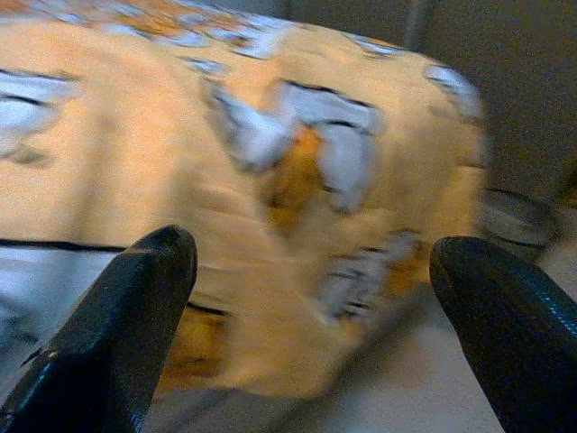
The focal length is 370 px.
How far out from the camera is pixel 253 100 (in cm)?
38.2

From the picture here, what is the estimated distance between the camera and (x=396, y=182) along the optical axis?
0.504 metres

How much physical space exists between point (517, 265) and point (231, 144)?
11.67 inches

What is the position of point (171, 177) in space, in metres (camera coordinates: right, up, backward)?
(-0.098, 0.031, -0.309)

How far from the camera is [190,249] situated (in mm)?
100

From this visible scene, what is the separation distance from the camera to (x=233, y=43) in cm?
60.6

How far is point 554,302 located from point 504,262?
0.014 m

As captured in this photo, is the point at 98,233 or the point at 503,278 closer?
the point at 503,278

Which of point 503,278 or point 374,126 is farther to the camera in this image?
point 374,126

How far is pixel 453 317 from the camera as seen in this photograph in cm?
8.9

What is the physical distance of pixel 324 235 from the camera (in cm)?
44.1

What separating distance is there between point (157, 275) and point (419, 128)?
510 mm

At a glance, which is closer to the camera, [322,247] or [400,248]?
[322,247]

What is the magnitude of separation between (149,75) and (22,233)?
179 millimetres

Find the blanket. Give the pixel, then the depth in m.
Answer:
(179,152), 0.318 m

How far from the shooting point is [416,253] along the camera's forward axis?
633mm

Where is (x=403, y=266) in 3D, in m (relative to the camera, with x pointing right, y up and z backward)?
(0.195, -0.088, -0.617)

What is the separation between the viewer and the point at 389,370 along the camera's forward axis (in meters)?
0.800
